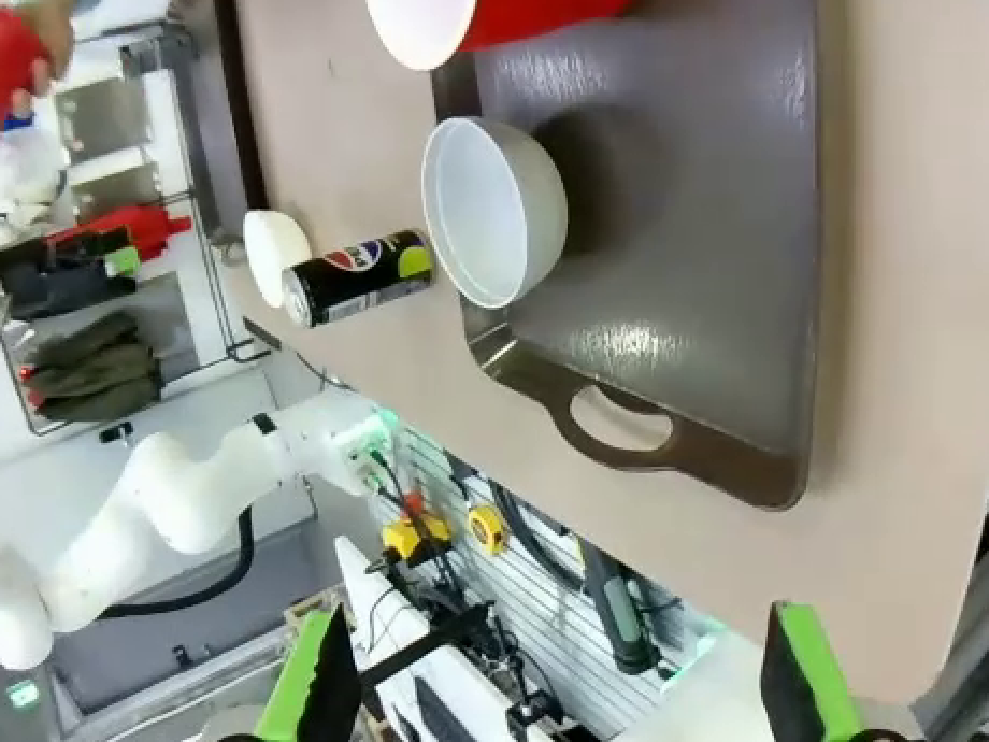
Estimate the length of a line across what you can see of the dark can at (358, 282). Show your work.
Real size ≈ 5.1 cm
Edges: (347, 247), (367, 308)
Size in the image = √((367 − 347)² + (308 − 247)²) = 64 px
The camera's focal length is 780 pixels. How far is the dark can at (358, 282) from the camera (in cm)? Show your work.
Depth = focal length × real size / size in the image = 780 × 5.1 / 64 = 62.2 cm
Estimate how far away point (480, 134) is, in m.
0.41
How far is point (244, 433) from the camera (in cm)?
111.0
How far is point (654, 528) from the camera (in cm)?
50.6
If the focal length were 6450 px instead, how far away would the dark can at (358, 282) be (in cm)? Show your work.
Depth = focal length × real size / size in the image = 6450 × 5.1 / 64 = 514.0 cm
